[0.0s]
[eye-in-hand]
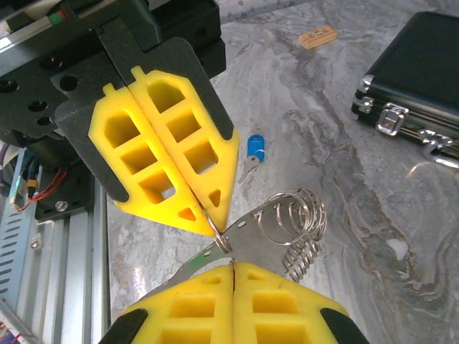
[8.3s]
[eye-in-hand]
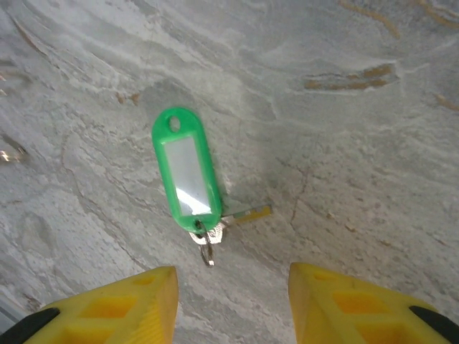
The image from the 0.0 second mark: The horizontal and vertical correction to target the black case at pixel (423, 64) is 23.2 cm to the right and 4.7 cm up.
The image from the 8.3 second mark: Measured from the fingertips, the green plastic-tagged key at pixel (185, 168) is 4.4 cm away.
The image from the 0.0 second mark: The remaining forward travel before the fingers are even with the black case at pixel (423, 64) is 28.7 cm.
